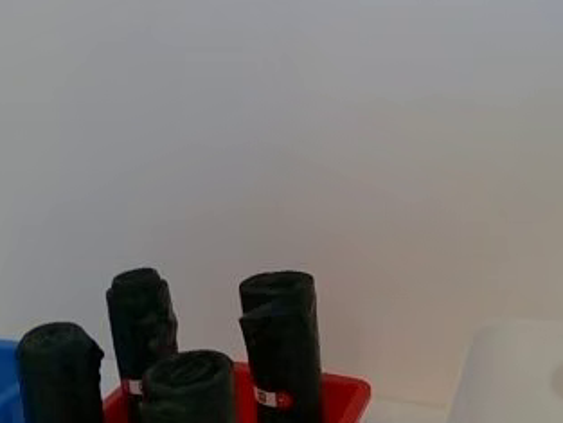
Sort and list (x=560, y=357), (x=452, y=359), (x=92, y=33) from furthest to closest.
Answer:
(x=92, y=33), (x=452, y=359), (x=560, y=357)

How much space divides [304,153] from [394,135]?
2.96 inches

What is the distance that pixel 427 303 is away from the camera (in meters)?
0.57

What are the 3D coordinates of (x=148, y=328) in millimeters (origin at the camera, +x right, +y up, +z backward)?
(-84, -75, -457)

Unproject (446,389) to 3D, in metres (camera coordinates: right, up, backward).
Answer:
(0.141, -0.152, -0.584)

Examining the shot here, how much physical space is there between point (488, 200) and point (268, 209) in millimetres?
181

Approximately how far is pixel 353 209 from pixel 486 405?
0.610 ft

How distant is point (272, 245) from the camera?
0.61m

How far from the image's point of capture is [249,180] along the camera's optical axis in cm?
59.8

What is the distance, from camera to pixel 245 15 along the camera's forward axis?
0.56m

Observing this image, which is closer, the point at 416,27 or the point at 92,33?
the point at 416,27

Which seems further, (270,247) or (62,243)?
(62,243)

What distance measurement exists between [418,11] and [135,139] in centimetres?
26.2

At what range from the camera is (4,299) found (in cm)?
73.5

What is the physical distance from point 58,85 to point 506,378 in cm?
44.4

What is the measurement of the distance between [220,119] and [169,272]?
15.1 centimetres

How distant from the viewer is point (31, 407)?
14.67 inches

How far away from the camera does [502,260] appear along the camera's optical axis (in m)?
0.53

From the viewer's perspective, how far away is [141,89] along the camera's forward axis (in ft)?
2.01

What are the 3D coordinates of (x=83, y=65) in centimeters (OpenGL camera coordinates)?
(-16.4, 12.0, -62.8)

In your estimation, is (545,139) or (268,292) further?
(545,139)

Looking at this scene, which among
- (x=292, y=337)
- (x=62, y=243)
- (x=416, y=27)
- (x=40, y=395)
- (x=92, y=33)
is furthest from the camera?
(x=62, y=243)

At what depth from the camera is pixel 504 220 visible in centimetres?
52.6
